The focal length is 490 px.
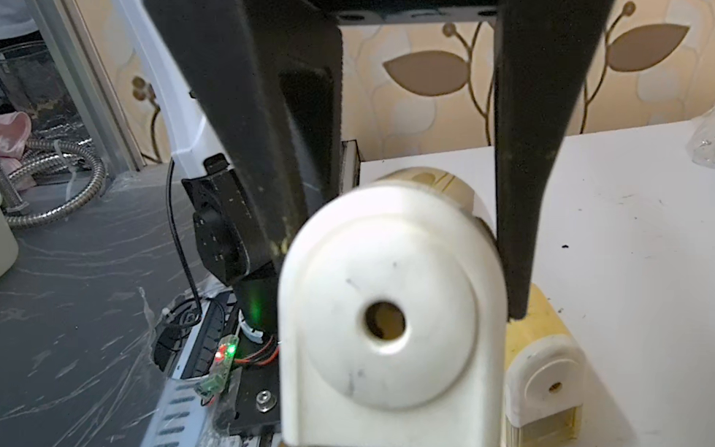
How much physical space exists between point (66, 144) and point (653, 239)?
0.767m

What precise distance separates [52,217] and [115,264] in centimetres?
15.1

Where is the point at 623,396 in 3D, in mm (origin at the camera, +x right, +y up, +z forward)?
(183, -110, 311)

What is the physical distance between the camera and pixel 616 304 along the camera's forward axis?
1.229ft

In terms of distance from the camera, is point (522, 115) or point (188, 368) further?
point (188, 368)

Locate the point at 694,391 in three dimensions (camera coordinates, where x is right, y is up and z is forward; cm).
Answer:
(22.9, -10.7, 30.1)

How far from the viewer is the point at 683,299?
36.3 cm

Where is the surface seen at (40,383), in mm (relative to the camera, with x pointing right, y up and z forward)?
(-241, -116, 433)

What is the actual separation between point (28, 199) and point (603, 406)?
27.79 inches

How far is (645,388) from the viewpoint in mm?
311

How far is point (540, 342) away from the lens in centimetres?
25.9

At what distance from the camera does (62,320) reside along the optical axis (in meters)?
0.494

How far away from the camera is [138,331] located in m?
0.461

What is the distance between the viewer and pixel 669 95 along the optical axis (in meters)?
0.631

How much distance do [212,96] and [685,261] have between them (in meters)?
0.434

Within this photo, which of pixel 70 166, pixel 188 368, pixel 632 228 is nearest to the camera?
pixel 188 368

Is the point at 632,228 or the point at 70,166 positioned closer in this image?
the point at 632,228

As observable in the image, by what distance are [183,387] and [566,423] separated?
27.9 centimetres

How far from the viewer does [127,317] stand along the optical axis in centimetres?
47.9

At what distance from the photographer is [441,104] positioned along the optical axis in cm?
65.9

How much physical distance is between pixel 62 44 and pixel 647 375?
27.61 inches

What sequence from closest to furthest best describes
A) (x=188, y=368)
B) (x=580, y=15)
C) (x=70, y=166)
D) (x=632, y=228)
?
(x=580, y=15), (x=188, y=368), (x=632, y=228), (x=70, y=166)

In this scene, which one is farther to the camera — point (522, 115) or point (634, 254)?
point (634, 254)
